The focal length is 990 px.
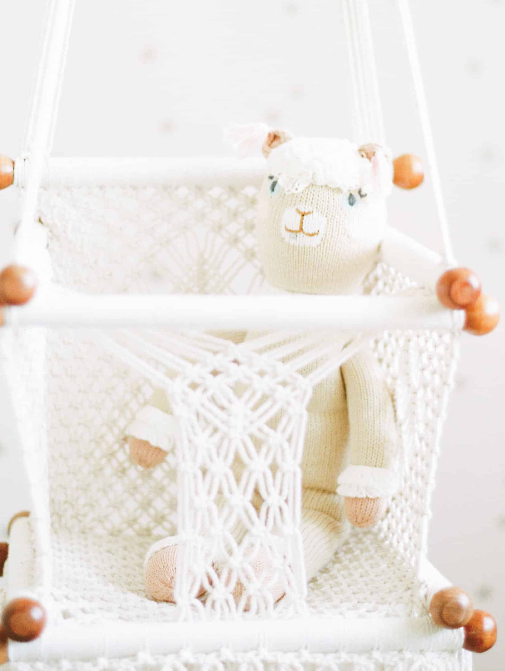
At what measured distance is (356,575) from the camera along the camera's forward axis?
875 millimetres

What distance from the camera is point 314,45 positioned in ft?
4.07

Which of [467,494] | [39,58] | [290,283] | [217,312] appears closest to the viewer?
[217,312]

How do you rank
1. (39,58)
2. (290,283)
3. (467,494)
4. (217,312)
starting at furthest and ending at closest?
(467,494) > (39,58) > (290,283) > (217,312)

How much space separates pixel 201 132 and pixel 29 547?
0.59 metres

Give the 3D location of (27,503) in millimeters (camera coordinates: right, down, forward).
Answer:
(-292, 218, 1294)

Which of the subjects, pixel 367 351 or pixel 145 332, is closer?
pixel 145 332

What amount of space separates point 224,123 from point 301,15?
17 cm

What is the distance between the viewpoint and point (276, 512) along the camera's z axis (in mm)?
754

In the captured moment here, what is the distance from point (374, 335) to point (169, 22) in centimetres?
66

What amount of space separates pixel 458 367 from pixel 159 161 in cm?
50

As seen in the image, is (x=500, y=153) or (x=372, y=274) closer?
(x=372, y=274)

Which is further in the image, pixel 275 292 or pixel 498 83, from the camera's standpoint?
pixel 498 83

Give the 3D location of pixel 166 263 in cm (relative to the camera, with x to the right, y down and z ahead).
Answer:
(-11, -9, 125)

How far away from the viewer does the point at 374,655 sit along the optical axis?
0.76m

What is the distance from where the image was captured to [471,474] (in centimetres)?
134

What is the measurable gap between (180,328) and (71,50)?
67 cm

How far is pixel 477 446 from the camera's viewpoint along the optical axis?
1332 mm

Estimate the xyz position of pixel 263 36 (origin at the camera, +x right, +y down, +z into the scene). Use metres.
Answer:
(0.01, -0.38, 1.24)

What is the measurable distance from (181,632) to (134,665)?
41mm

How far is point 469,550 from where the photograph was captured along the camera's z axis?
4.45 ft

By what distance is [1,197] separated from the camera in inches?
49.1

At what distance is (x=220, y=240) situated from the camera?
117 cm
